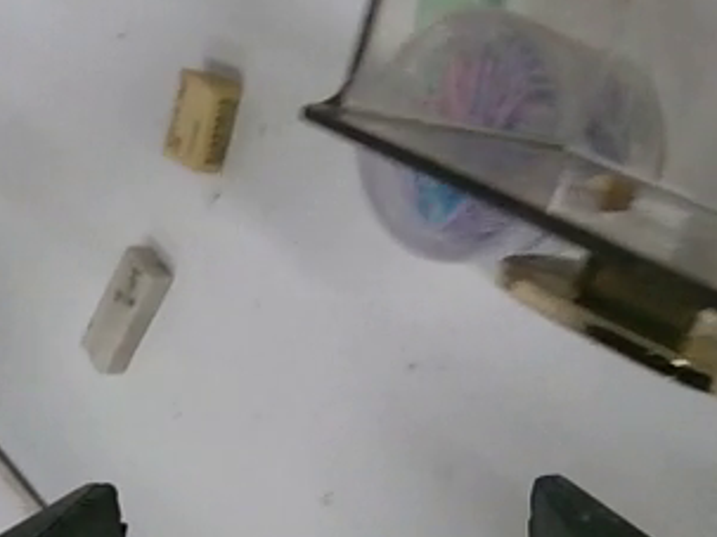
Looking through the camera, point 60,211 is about forty-two centimetres away.
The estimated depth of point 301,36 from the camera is thirty-three centimetres.
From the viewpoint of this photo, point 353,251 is thirty-one centimetres away.
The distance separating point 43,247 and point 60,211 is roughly two centimetres.
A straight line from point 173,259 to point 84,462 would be eleven centimetres long.
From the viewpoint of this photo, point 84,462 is forty-two centimetres away.
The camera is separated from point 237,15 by thirty-five centimetres.
